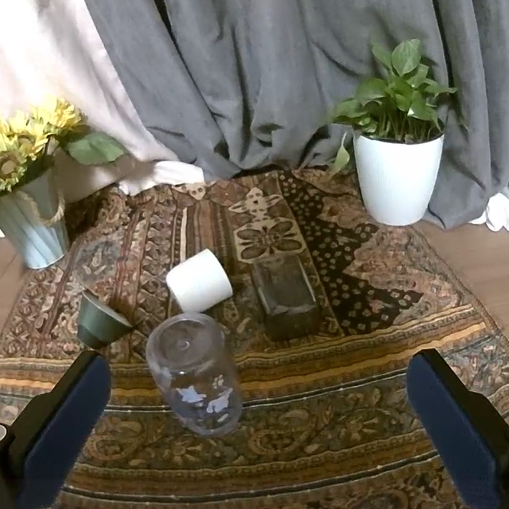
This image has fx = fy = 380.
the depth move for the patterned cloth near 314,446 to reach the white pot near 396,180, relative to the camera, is farther
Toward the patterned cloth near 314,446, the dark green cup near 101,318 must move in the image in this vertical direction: down.
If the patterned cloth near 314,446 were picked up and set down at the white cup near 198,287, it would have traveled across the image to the left.
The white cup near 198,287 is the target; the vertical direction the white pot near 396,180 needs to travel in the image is down.
